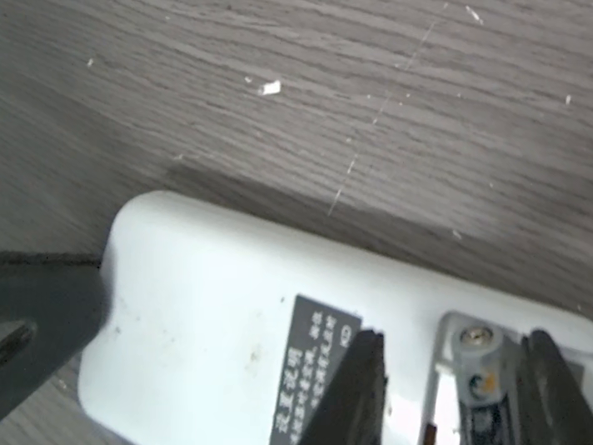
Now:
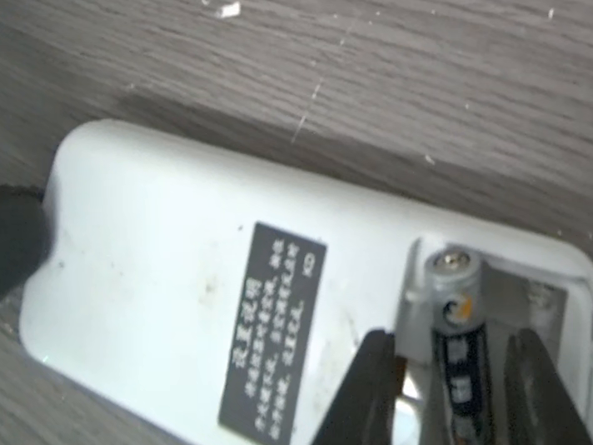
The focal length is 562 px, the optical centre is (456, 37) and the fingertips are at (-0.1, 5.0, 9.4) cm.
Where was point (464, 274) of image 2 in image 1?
[488, 349]
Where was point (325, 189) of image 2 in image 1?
[360, 262]
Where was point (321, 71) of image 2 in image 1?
[355, 147]
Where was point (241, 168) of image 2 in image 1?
[282, 241]
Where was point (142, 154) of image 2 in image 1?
[191, 226]
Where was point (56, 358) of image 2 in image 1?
[110, 417]
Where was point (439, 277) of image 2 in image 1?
[465, 352]
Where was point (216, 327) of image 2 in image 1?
[259, 394]
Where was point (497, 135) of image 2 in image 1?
[520, 213]
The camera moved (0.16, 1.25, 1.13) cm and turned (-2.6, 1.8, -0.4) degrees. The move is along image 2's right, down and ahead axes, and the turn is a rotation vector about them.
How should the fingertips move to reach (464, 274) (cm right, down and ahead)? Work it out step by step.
Same point in image 1: (488, 349)
Lens distortion: small, but non-square pixels can throw off triangulation
Depth ≈ 9.0 cm
Right of the camera ≈ 0.1 cm
Down from the camera ≈ 3.6 cm
From the fingertips = (right, down, depth) - fingertips = (0.1, 3.6, 9.0) - (-0.1, 5.0, 9.4) = (0.2, -1.4, -0.4) cm
Would closing now pinch that exact spot? maybe
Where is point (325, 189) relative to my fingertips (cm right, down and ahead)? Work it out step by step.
Same point in image 1: (360, 262)
Lens distortion: small, but non-square pixels can throw off triangulation
Depth ≈ 11.4 cm
Right of the camera ≈ -2.7 cm
Down from the camera ≈ 2.9 cm
From the fingertips = (right, down, depth) - fingertips = (-2.7, 2.9, 11.4) - (-0.1, 5.0, 9.4) = (-2.6, -2.1, 2.0) cm
Would closing now pinch that exact spot? no
